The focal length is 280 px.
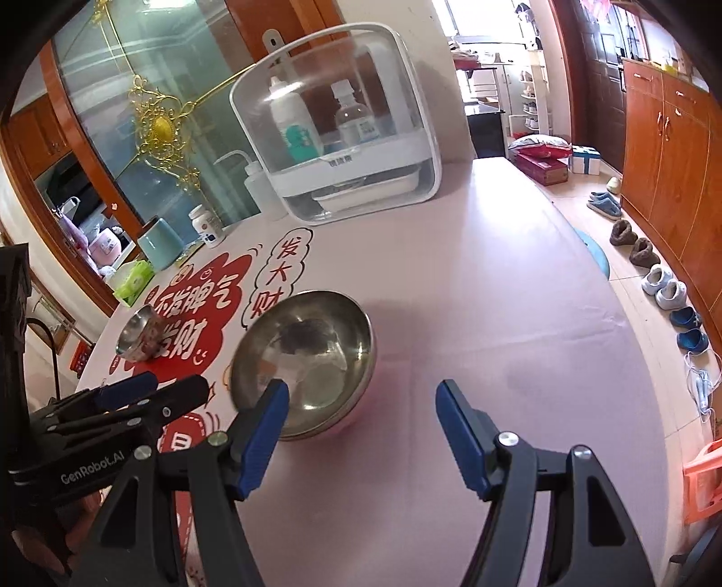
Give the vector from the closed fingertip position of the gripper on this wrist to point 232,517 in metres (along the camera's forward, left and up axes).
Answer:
(-0.082, 0.033, -0.013)

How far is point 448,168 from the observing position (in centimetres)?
44.4

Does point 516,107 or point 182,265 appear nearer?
point 182,265

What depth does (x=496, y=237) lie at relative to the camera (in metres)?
0.294

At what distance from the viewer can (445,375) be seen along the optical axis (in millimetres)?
214

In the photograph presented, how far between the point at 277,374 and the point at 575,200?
201.4 centimetres

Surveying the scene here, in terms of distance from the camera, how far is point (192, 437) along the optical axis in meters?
0.249

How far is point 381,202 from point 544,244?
24.3 cm

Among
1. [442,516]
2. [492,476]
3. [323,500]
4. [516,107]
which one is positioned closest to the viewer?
[492,476]

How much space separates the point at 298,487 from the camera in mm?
187

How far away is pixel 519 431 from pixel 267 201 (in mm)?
541

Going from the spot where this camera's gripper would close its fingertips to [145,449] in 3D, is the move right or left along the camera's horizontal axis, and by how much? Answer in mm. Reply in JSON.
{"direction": "left", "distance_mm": 73}

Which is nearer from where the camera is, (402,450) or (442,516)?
(442,516)

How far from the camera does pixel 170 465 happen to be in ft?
0.205

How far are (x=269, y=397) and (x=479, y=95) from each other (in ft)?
8.189

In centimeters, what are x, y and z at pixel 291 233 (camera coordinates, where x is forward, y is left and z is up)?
(46.1, 12.5, 13.8)

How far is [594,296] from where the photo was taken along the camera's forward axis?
19.9cm

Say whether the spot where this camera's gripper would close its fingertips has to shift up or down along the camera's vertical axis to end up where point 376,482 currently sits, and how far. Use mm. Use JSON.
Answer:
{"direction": "down", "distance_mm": 89}

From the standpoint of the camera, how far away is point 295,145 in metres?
0.351

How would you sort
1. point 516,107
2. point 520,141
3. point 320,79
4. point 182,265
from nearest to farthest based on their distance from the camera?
point 320,79 → point 182,265 → point 520,141 → point 516,107

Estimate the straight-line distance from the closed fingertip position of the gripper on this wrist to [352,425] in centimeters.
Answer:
10.0

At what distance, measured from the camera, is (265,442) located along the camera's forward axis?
0.285 ft

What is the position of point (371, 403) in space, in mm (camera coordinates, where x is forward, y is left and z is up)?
(219, -7, -76)

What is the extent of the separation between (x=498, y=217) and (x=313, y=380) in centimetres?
29.9

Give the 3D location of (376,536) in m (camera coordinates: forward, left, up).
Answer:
(0.147, -0.010, -0.159)

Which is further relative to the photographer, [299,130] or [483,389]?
[299,130]

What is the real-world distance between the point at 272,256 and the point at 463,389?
0.356 metres
